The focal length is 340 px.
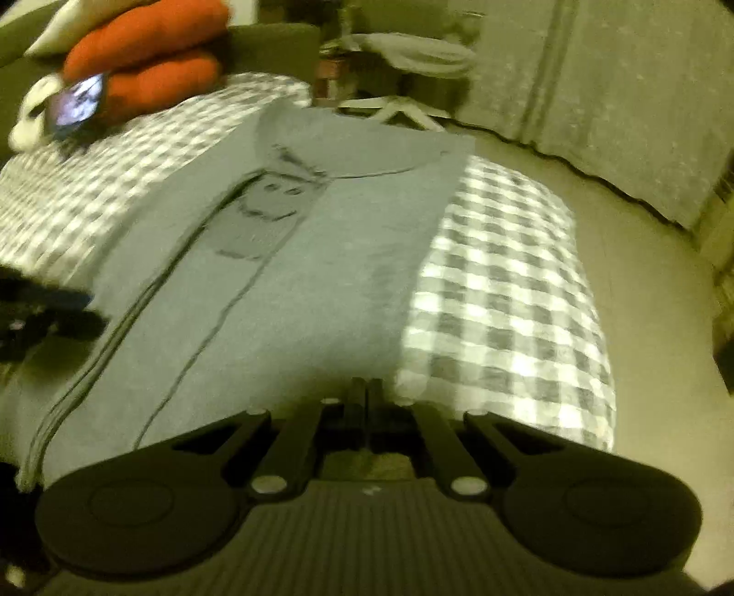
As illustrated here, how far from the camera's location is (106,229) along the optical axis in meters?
0.25

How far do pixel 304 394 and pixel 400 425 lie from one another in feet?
0.27

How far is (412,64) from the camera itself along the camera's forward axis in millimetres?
1078

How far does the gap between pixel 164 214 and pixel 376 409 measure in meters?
0.26

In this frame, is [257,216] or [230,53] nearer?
[257,216]

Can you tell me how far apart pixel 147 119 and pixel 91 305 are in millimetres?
466

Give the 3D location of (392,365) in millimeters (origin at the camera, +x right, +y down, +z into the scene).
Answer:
(14, 33, 187)

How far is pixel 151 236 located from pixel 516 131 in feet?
6.07

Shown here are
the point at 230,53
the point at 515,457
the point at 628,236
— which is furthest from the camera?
the point at 628,236

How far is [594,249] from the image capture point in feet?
3.57

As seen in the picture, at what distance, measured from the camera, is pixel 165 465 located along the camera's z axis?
0.198 feet

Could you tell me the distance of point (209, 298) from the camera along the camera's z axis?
20.5 cm

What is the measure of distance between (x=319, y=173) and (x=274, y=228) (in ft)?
0.27

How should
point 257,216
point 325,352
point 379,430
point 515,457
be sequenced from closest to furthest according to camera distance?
1. point 515,457
2. point 379,430
3. point 325,352
4. point 257,216

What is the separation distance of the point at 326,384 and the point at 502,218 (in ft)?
0.78

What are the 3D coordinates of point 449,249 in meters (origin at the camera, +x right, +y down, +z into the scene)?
(0.064, -0.044, 0.264)

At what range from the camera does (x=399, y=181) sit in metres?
0.31

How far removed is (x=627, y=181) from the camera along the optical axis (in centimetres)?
138.2

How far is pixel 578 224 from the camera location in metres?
1.19

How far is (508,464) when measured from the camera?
68 mm

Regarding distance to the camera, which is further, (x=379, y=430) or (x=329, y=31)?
(x=329, y=31)

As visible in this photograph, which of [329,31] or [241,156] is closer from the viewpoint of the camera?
[241,156]

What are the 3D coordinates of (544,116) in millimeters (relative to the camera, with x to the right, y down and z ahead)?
(918, -981, 1411)
